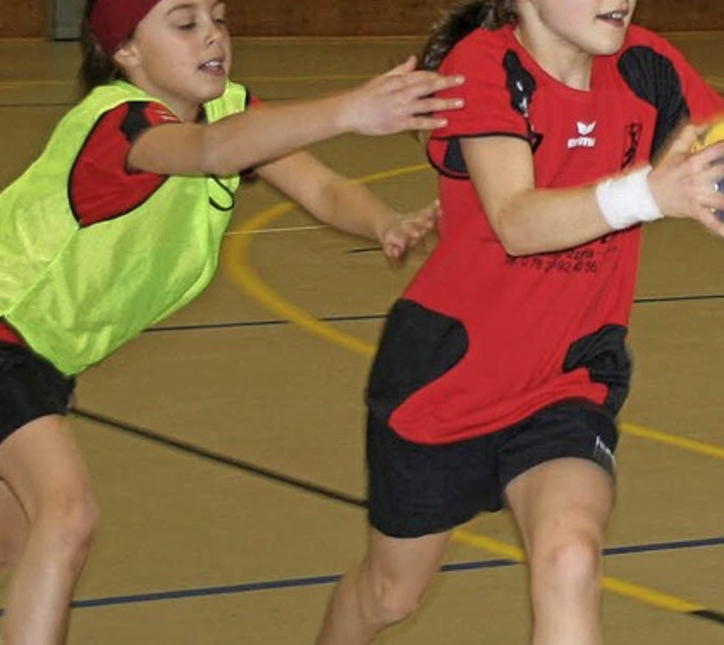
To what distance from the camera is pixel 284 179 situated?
22.8 feet

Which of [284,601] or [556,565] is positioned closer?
[556,565]

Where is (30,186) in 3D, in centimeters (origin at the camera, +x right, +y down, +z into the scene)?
(-50, -21, 662)

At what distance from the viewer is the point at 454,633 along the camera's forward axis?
7916 millimetres

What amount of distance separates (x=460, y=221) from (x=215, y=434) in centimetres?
457

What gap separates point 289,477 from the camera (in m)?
9.94

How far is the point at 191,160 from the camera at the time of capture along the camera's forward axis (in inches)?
242

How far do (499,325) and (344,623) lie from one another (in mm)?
587

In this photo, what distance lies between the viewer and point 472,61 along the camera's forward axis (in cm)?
602

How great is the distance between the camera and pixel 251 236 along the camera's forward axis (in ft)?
52.7

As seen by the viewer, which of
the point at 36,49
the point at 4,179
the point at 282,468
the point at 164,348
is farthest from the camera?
the point at 36,49

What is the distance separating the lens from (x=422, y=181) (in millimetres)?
18734

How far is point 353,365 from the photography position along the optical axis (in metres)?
12.1

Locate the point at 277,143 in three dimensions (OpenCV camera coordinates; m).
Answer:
(-0.11, -0.24, 5.95)

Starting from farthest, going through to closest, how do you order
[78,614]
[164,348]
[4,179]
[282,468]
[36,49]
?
[36,49] → [4,179] → [164,348] → [282,468] → [78,614]

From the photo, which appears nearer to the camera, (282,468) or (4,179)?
(282,468)

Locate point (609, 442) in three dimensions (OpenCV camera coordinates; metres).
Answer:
(0.34, 0.17, 6.07)

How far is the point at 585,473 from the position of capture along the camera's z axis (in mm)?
5867

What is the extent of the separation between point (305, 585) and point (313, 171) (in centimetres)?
170

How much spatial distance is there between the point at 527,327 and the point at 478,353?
75mm

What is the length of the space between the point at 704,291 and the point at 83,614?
6.41m

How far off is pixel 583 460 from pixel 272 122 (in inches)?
24.5

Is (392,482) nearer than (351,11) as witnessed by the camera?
Yes
